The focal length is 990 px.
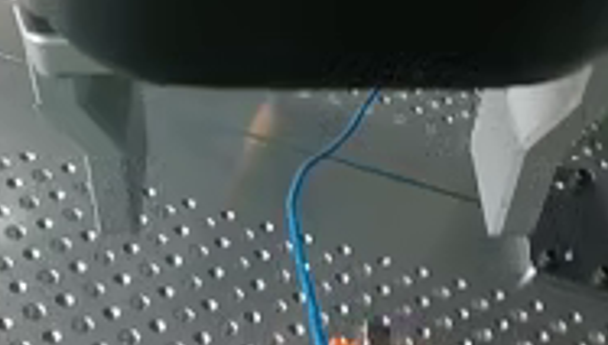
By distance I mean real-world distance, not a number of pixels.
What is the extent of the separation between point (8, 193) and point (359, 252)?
0.558 feet

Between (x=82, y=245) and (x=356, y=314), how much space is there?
127mm

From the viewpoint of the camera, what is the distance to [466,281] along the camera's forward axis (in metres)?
0.495

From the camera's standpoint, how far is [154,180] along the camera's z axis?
0.478 metres

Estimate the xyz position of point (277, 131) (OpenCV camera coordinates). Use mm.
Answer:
(-14, -22, 539)

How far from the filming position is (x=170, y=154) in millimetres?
496

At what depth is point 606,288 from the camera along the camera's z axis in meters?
0.522

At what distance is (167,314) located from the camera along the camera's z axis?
1.371 feet

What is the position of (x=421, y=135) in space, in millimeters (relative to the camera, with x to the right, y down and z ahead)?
(68, -22, 580)

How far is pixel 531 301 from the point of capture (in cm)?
49.9

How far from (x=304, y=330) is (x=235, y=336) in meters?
0.033

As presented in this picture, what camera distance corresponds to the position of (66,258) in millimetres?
422

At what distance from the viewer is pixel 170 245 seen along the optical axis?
1.472ft

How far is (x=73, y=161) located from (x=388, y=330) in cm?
16.9

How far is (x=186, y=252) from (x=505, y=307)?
160 millimetres

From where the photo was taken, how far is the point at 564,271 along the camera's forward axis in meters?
0.518

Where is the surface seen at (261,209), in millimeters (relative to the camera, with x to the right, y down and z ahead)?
(-21, 18, 487)

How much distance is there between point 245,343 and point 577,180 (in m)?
0.255
